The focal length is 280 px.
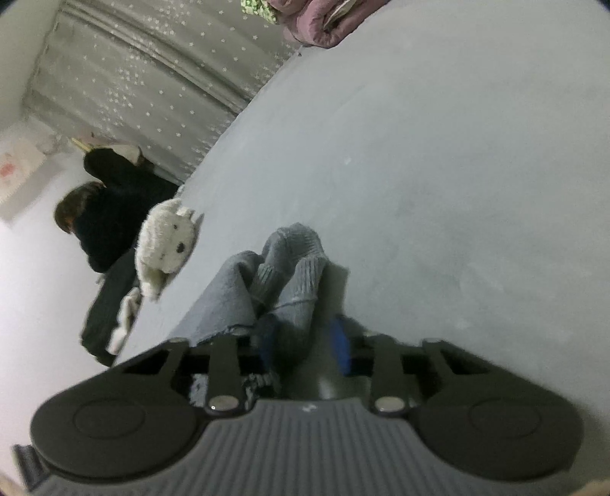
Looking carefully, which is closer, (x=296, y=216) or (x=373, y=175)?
(x=373, y=175)

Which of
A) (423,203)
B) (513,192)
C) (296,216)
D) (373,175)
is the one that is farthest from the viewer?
(296,216)

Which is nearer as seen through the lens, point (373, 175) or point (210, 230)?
point (373, 175)

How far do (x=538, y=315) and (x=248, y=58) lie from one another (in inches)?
88.31

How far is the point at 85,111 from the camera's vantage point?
162.6cm

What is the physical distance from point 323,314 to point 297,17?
0.787 meters

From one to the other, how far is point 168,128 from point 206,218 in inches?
73.98

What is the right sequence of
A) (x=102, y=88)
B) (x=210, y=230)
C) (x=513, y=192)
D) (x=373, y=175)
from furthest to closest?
(x=102, y=88) → (x=210, y=230) → (x=373, y=175) → (x=513, y=192)

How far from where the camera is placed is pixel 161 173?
2.205 meters

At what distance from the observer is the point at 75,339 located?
122.9 cm

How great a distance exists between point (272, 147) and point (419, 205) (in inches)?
14.55

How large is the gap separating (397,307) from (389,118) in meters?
0.177

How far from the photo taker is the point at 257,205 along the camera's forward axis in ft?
1.217

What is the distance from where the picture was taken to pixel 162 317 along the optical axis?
0.499 metres

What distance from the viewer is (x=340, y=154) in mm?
263

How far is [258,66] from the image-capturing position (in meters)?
1.759

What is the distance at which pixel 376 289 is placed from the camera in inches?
6.09

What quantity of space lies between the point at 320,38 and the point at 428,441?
753 mm

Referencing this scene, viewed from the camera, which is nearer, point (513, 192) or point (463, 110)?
point (513, 192)

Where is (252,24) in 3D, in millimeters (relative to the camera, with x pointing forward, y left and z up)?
(1517, 402, 1646)

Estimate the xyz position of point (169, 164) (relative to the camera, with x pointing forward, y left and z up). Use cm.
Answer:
(215.8, 120.6, 75.9)

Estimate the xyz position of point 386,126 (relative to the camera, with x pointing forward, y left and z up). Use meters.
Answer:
(0.226, -0.070, 0.111)

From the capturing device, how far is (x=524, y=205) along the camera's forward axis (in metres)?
0.105
